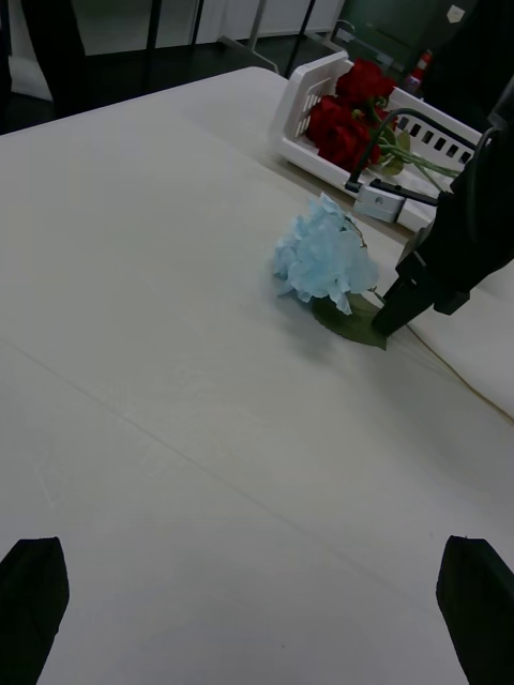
Q1. Is the blue flower located at <320, 257> or point <35, 65> the nearer one?
A1. The blue flower located at <320, 257>

Q2. If I'm looking through this camera, how far away is point <382, 450>? [cm]
A2. 34.5 centimeters

Q3. How far off is point <106, 390> from the blue flower located at <320, 257>? [cm]
A3. 22.5 centimeters

